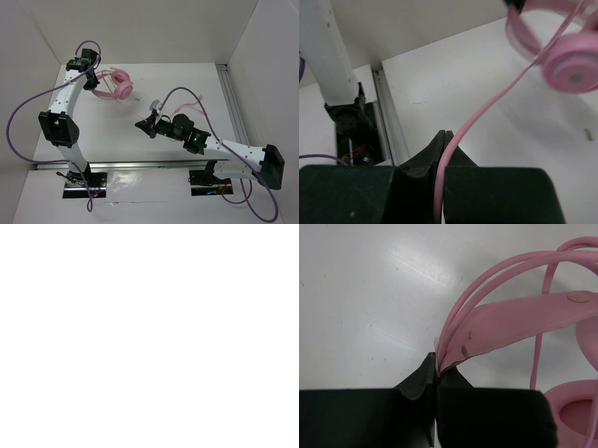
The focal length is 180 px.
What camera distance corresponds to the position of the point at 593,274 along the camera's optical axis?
0.297m

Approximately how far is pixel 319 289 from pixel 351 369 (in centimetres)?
16.8

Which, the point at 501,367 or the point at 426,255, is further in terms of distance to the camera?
the point at 501,367

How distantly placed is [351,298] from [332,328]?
0.074 meters

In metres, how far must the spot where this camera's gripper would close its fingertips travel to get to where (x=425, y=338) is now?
0.204

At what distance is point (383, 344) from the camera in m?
0.359

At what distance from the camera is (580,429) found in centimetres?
18.2

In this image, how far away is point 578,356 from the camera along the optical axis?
340 mm

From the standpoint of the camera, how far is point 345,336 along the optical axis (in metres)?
0.360

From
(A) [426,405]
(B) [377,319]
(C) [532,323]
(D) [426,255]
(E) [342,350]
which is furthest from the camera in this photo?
(E) [342,350]

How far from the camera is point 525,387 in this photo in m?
0.367

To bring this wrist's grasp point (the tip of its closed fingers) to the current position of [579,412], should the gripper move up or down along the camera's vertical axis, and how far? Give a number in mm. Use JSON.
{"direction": "down", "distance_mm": 63}

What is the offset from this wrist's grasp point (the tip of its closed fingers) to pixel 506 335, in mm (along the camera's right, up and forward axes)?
(37, 18, -51)

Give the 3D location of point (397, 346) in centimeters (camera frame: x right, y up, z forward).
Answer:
(-9.9, -1.6, 35.9)

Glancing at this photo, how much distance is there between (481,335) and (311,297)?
368 millimetres

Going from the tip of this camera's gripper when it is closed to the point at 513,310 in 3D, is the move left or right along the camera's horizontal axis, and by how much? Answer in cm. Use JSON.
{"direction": "right", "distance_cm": 4.5}

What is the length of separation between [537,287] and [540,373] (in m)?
0.165

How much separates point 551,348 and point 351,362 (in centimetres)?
39.4

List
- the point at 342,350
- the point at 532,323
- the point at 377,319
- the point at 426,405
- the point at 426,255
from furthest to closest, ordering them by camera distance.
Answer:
the point at 342,350
the point at 377,319
the point at 426,255
the point at 532,323
the point at 426,405

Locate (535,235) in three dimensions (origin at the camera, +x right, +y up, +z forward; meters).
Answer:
(0.136, 0.161, 0.285)

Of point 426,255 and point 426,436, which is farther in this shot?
point 426,255

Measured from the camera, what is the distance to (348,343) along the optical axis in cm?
36.4

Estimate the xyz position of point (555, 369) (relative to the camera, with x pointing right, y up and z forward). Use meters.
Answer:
(0.206, -0.061, 0.351)

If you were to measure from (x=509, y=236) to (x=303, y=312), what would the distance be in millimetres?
397

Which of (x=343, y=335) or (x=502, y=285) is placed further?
(x=343, y=335)

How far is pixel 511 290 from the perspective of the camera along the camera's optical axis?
313 millimetres

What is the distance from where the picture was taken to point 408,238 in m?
0.298
